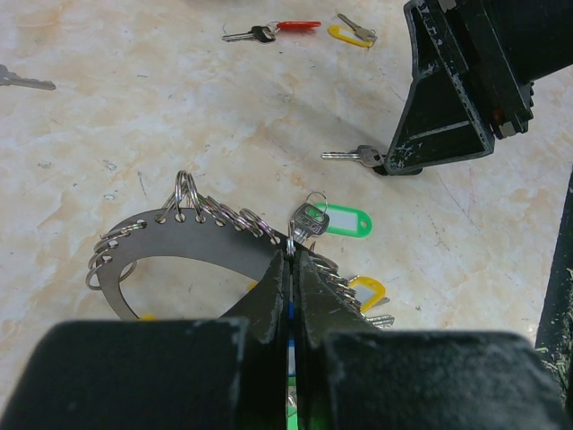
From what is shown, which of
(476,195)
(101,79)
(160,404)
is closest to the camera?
(160,404)

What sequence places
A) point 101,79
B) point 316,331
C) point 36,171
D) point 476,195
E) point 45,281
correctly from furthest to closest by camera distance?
point 476,195 → point 101,79 → point 36,171 → point 45,281 → point 316,331

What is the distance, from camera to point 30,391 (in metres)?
0.030

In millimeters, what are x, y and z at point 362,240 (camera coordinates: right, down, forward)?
(51, 18, 254)

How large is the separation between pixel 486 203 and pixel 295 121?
7.13 inches

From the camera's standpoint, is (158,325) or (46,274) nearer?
(158,325)

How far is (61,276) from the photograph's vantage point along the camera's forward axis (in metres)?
0.194

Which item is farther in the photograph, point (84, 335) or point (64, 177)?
point (64, 177)

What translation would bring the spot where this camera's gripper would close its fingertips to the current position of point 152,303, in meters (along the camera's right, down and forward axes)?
(-0.080, 0.031, 0.049)

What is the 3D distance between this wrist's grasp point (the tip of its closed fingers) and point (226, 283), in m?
0.080

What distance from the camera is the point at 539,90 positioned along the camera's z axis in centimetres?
42.5

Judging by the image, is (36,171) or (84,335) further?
(36,171)

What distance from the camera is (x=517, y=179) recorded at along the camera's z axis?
331 millimetres

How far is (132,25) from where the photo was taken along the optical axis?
306 millimetres

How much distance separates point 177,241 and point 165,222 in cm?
1.1

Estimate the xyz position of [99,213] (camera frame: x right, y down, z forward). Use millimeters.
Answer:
(-119, -1, 216)

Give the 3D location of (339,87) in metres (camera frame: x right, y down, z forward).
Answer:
(0.047, -0.123, 0.334)

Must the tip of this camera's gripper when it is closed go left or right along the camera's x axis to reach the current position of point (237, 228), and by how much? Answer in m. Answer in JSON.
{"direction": "left", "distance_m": 0.022}

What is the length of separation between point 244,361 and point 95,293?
19.1 cm

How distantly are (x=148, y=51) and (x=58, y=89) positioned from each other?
0.260 feet

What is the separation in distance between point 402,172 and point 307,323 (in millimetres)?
213

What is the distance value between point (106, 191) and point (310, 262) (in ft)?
0.527

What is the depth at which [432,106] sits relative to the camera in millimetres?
221

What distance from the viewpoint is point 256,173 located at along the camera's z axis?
26.1 cm

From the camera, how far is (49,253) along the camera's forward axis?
19.8cm

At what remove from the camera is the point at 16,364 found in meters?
0.170

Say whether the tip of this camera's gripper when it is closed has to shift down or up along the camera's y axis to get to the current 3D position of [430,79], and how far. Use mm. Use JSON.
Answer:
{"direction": "up", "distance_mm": 101}
